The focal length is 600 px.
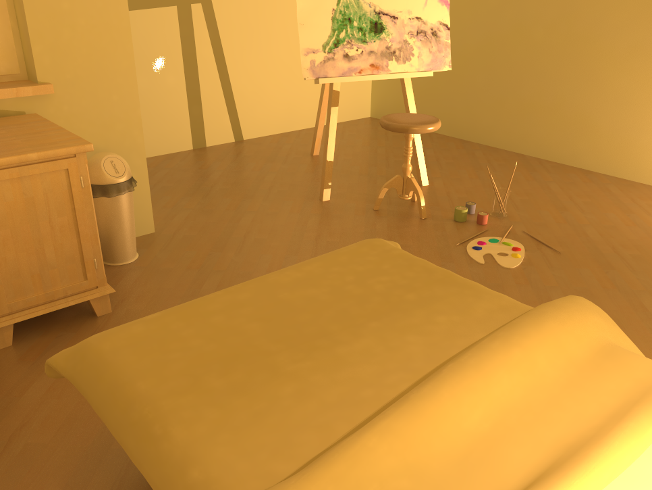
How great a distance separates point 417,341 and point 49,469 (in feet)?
3.64

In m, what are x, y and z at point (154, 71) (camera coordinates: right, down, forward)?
(-1.27, -1.28, 4.44)

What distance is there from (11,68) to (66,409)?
163cm

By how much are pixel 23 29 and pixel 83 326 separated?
4.39 ft

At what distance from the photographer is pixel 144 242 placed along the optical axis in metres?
3.16

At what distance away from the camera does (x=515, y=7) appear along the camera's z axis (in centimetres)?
455

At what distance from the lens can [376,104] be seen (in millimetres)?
5918

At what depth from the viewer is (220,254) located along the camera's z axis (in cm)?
303

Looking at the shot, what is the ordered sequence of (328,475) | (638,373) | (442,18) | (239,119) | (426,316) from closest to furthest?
(328,475), (638,373), (426,316), (442,18), (239,119)

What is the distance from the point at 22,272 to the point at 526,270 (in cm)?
221

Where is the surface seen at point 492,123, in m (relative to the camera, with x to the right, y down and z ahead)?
(1.38, -1.00, 4.96)

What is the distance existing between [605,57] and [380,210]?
6.53ft

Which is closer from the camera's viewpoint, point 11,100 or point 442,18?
point 11,100

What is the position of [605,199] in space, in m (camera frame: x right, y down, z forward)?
(1.79, -0.29, 3.84)

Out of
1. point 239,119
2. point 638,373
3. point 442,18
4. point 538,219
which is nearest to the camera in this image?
point 638,373

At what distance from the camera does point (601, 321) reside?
1629 millimetres

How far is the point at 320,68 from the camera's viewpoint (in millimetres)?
3521

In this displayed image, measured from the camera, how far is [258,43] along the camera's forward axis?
194 inches

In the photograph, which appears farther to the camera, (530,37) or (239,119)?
(239,119)

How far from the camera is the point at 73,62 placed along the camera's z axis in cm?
274

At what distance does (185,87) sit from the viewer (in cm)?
464

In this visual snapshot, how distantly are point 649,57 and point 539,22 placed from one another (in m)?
0.85

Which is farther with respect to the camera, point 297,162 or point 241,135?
point 241,135
